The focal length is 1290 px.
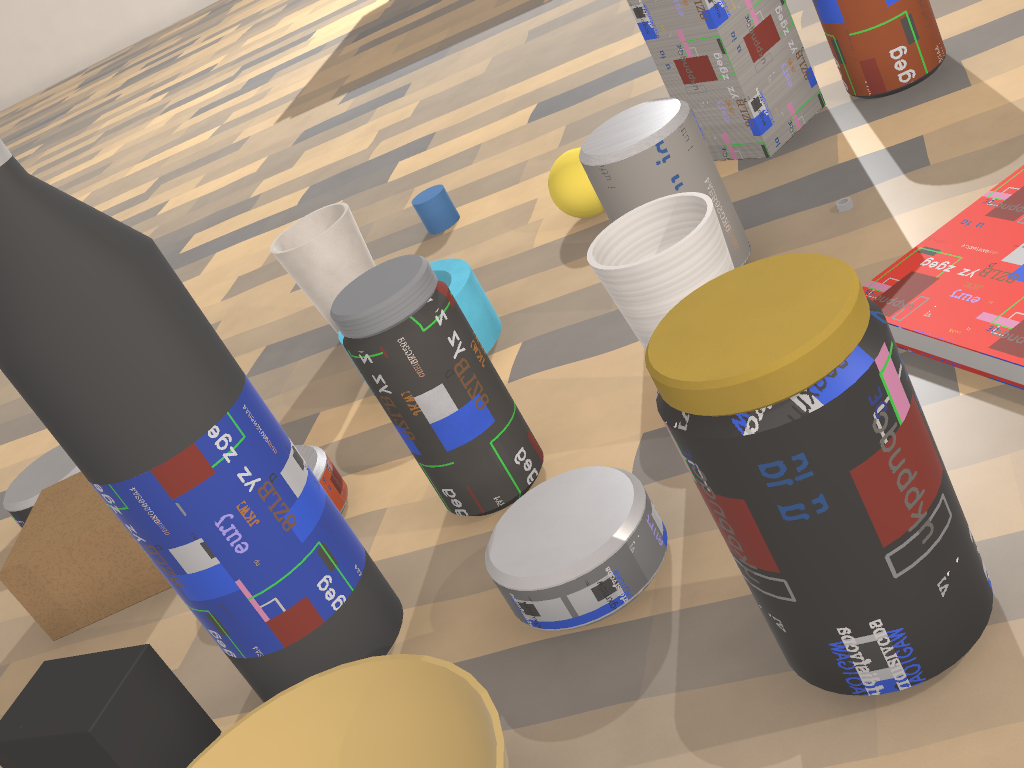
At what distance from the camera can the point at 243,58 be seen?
2.468 m

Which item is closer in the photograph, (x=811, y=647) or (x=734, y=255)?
(x=811, y=647)

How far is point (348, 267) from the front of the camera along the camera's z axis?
3.226 feet

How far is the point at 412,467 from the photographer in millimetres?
806

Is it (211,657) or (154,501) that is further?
(211,657)

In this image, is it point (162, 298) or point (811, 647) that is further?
point (162, 298)

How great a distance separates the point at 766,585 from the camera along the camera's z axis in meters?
0.471

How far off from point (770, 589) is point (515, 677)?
0.165 meters

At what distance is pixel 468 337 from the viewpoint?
2.246 ft

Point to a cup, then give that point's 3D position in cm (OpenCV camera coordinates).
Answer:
(323,254), at (-14.2, -9.7, 97.0)

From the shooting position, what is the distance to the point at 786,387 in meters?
0.416

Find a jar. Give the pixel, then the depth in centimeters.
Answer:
(437,386), 67.3 centimeters

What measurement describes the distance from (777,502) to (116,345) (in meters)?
0.291

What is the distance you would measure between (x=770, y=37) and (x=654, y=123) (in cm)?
20.0

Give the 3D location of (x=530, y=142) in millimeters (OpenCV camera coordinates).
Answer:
(18, -229, 1226)

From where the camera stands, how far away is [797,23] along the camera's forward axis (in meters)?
1.147

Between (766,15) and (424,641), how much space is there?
0.526m

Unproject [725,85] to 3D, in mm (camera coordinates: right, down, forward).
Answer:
(152, -213, 919)

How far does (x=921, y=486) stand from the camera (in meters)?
0.447
